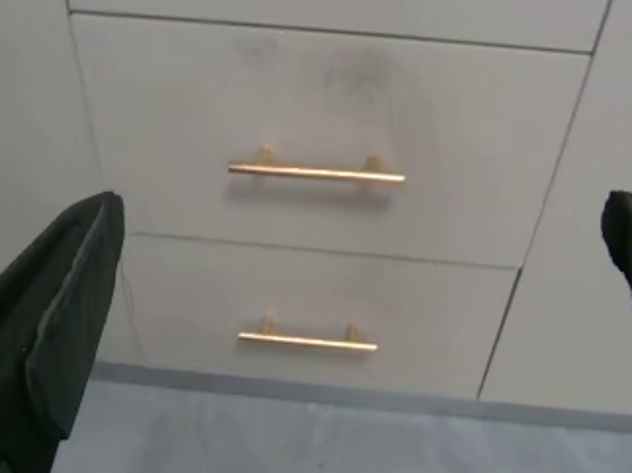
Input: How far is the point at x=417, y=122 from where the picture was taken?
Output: 51.4 cm
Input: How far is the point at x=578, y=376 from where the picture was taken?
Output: 70.8 cm
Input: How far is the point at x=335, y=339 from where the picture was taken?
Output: 69.2 cm
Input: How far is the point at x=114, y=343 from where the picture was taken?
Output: 72.9 cm
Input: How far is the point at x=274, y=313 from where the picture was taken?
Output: 67.3 cm
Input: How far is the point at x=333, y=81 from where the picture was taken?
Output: 49.7 cm
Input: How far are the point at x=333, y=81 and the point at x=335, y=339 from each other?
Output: 30.4 cm
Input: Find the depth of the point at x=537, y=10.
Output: 45.1 cm
